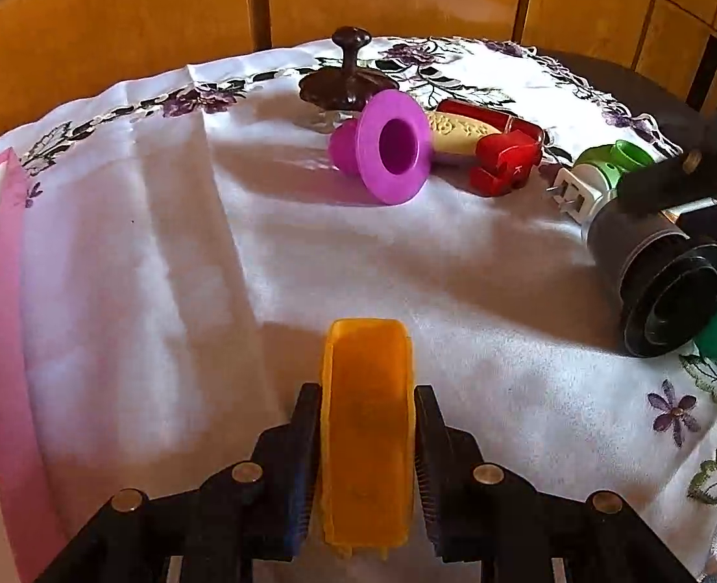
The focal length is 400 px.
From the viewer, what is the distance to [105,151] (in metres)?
0.22

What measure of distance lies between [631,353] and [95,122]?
0.39m

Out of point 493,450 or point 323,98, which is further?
point 323,98

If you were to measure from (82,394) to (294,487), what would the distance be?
0.323 ft

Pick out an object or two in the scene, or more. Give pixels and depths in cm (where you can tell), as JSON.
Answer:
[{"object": "flat pink-rimmed tray", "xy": [3, 332]}, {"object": "white embroidered cloth", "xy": [237, 243], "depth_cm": 16.9}]

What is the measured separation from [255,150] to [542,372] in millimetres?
191

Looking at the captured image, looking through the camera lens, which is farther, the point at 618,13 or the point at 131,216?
the point at 618,13

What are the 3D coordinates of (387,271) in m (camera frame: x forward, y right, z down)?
(0.164, 0.012, -0.008)

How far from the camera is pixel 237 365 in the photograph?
0.13 meters

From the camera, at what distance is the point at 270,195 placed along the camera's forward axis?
193 mm

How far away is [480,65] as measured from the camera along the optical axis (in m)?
0.34

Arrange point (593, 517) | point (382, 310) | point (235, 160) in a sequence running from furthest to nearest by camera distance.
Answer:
point (235, 160) → point (382, 310) → point (593, 517)

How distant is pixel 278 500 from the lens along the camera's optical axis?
2.71 inches

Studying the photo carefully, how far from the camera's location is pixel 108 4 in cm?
27.7

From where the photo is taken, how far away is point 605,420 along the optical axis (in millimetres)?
120

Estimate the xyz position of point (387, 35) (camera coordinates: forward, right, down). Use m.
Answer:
(0.440, 0.036, -0.331)

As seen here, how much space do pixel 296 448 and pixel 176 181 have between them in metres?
0.17

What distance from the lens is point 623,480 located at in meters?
0.10
